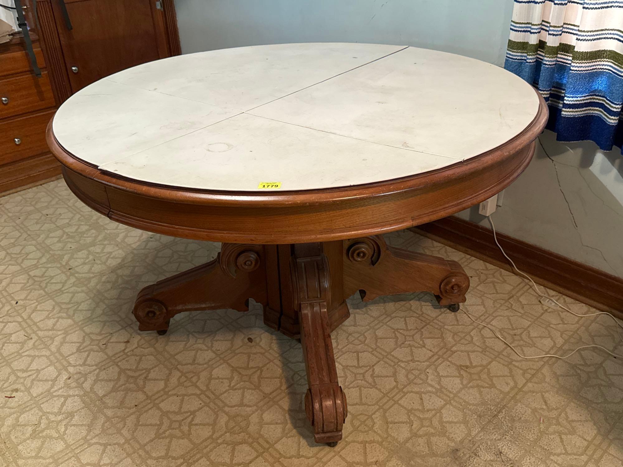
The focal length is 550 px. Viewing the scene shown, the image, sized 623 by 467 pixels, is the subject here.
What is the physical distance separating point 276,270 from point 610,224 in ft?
3.43

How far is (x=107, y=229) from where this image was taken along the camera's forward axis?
2316 mm

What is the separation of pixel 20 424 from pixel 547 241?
1.70 metres

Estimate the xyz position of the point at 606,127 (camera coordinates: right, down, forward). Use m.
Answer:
(0.81, -0.29, 1.49)

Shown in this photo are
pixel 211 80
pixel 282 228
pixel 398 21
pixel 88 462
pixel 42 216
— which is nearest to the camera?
pixel 282 228

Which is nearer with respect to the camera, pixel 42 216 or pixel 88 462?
pixel 88 462

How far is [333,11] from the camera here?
2148mm

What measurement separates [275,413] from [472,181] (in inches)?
31.3

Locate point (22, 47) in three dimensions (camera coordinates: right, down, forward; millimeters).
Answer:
(-1297, -836, 2453)

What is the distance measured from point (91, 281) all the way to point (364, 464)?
122cm

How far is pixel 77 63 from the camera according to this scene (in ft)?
8.73

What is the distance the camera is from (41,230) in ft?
7.59

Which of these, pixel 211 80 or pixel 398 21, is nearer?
pixel 211 80

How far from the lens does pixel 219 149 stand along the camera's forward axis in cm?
113

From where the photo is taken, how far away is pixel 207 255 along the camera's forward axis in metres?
2.11

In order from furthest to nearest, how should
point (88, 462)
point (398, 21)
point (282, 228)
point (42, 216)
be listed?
point (42, 216), point (398, 21), point (88, 462), point (282, 228)

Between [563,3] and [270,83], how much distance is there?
2.69ft

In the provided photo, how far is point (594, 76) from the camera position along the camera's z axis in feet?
4.82

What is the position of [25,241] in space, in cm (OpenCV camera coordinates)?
(-117, 3, 224)

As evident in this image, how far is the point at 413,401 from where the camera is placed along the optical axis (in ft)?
4.76

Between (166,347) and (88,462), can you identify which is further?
(166,347)

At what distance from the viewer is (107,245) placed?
2.20 meters

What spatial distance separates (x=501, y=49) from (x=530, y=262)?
0.73 meters
